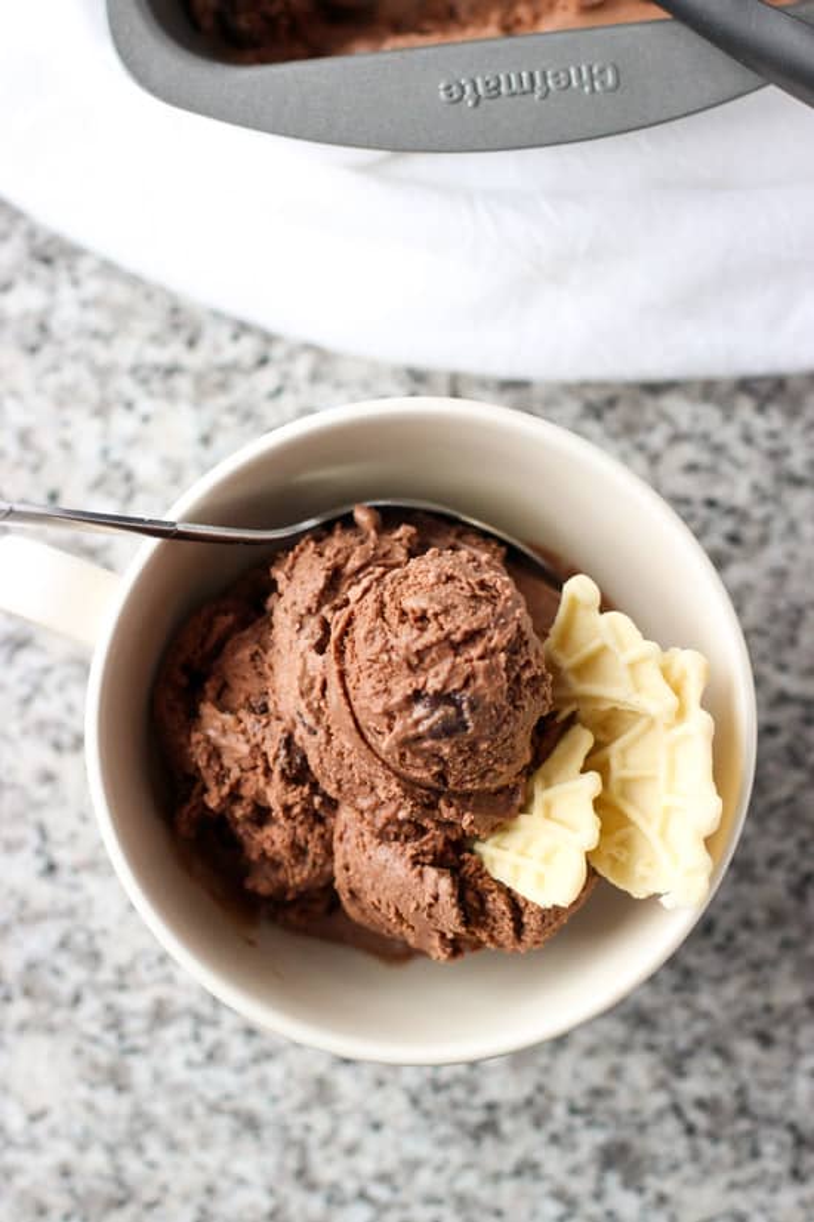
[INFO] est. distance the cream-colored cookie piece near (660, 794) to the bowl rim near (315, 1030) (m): 0.07
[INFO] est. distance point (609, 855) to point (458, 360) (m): 0.12
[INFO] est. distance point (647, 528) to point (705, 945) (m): 0.11
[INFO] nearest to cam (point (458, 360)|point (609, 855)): point (609, 855)
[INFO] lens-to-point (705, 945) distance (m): 0.42
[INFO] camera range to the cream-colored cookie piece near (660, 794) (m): 0.35
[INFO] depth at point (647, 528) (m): 0.36
